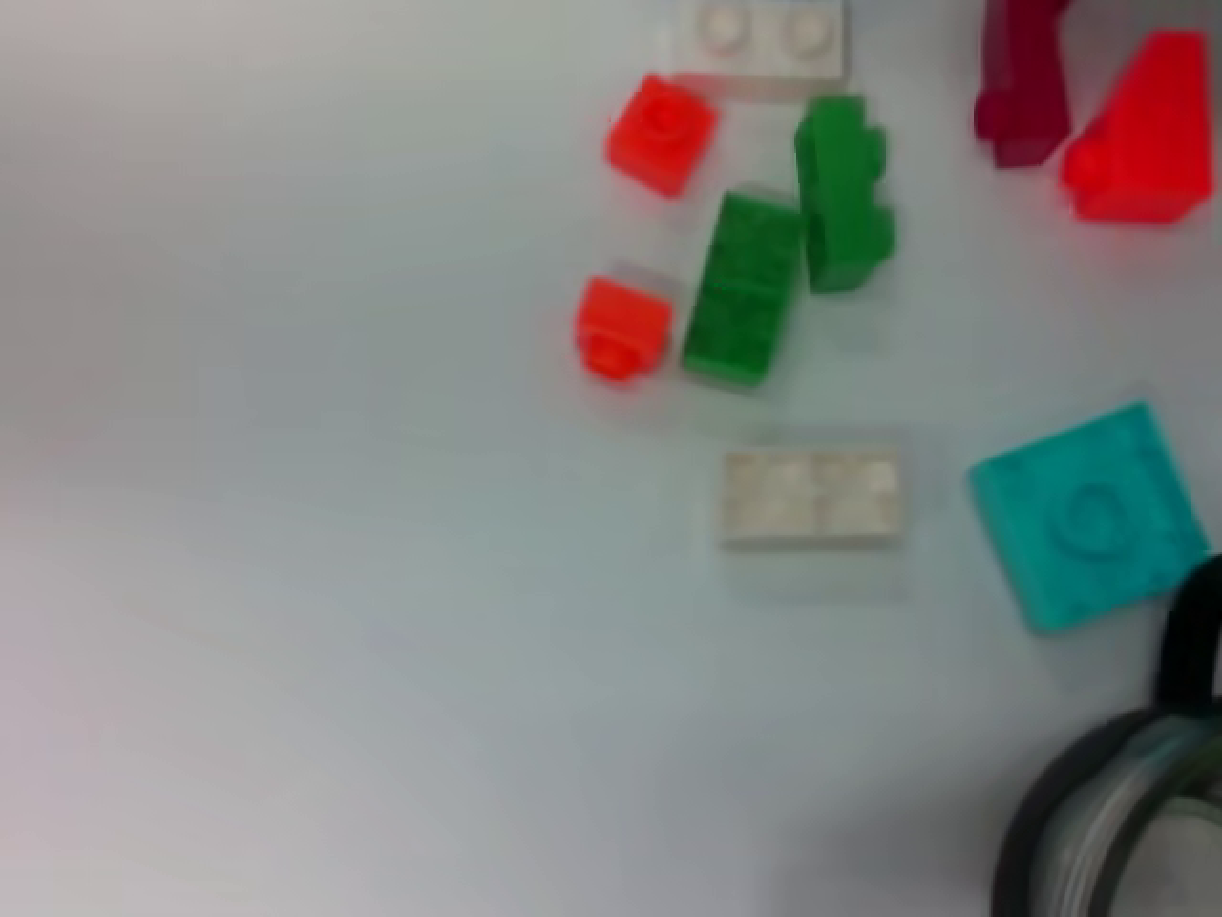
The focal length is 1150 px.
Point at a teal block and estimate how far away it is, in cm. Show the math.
Position in the image: (1089, 516)
Opposite edges: (1000, 555), (1182, 486)
Apparent span = √((1182 - 1000)² + (555 - 486)²) = 195 px
Real span ≈ 3.3 cm
Distance = focal length · real span / apparent span = 1150 · 3.3 / 195 = 19.5 cm
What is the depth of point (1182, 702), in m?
0.19
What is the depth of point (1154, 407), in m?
0.21
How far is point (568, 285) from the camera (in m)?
0.21
